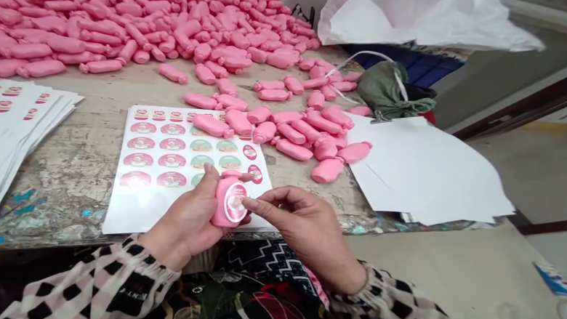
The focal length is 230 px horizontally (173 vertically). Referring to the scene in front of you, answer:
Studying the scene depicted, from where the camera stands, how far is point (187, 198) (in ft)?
0.724

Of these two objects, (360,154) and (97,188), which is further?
(360,154)

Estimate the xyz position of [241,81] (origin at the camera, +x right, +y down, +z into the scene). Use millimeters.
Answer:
(-116, -278, 617)

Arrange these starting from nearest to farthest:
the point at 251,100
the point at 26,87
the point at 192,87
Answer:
the point at 26,87 < the point at 192,87 < the point at 251,100

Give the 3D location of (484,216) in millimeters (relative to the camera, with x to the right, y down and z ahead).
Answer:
(347, 140, 524)

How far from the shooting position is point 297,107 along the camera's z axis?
60.3 centimetres

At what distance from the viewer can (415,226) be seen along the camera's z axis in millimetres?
467

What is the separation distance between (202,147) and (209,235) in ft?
0.742

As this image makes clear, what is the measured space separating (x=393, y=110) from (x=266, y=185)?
1.558ft

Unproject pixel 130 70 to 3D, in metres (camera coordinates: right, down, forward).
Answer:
(-0.359, -0.284, 0.477)

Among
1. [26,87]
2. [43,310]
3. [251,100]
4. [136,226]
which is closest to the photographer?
[43,310]

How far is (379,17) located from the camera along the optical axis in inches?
37.34

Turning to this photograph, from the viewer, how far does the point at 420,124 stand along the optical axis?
67.7cm

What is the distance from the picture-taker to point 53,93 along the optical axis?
329mm

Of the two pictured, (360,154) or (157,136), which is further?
(360,154)

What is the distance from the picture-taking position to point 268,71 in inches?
27.63

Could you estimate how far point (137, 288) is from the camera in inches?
6.19

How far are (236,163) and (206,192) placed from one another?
0.557 ft

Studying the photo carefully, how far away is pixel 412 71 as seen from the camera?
1164mm

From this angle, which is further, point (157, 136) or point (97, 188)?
point (157, 136)

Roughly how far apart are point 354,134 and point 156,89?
1.569ft

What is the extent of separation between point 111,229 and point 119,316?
0.139 m

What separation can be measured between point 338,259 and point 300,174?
24.4 centimetres
